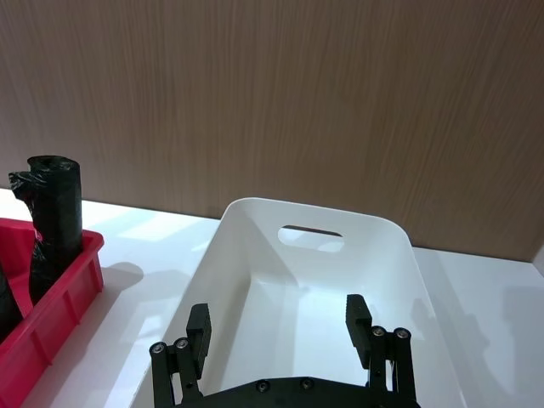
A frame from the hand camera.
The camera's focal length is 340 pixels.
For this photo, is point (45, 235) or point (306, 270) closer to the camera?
In the depth comparison of point (45, 235) and point (306, 270), the closer one is point (45, 235).
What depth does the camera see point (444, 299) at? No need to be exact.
The image puts point (444, 299) at a depth of 44 cm.
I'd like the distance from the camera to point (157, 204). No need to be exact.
From the look of it, point (157, 204) is 55 cm from the camera.
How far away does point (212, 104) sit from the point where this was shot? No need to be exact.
The estimated depth of point (212, 104) from the camera is 44 cm.
